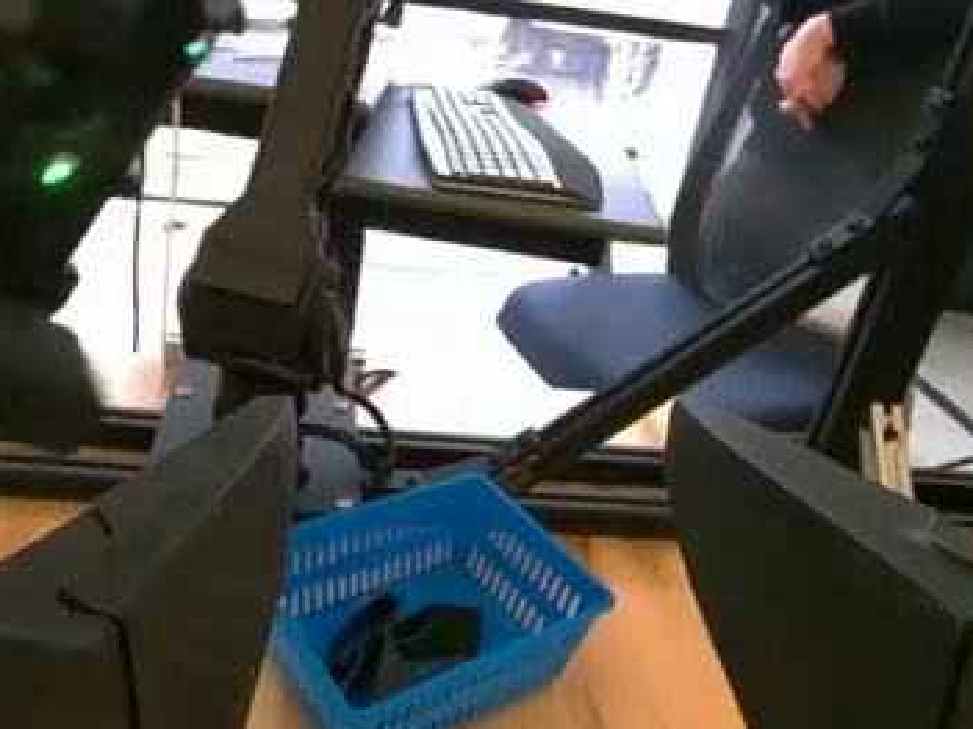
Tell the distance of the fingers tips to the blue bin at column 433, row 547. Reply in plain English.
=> The gap from the gripper tips to the blue bin at column 433, row 547 is around 41.4 cm.
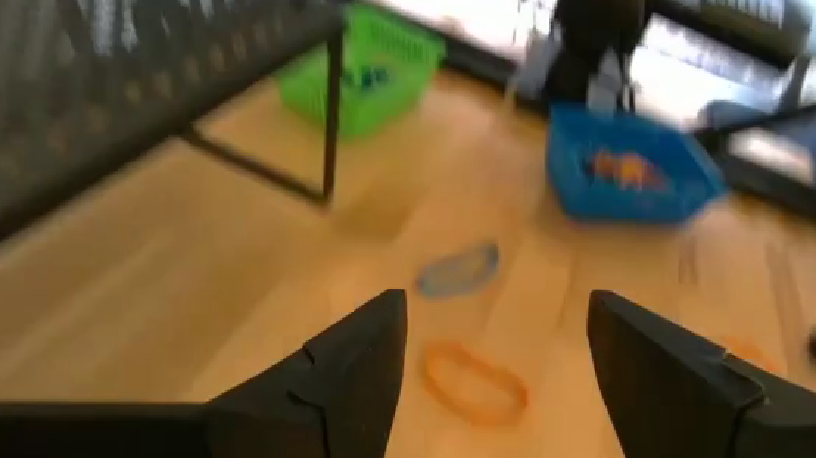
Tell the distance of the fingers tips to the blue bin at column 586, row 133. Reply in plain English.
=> The gap from the gripper tips to the blue bin at column 586, row 133 is around 41.9 cm.
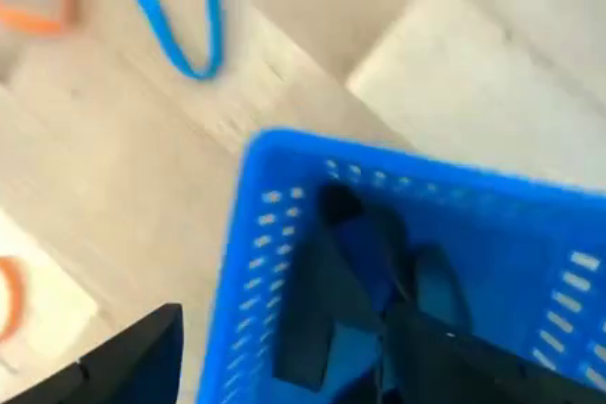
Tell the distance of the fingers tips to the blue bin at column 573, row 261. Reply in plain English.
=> The gap from the gripper tips to the blue bin at column 573, row 261 is around 10.3 cm.
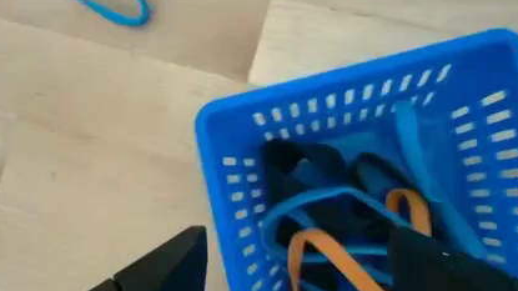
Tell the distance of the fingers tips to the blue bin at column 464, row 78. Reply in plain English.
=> The gap from the gripper tips to the blue bin at column 464, row 78 is around 9.8 cm.
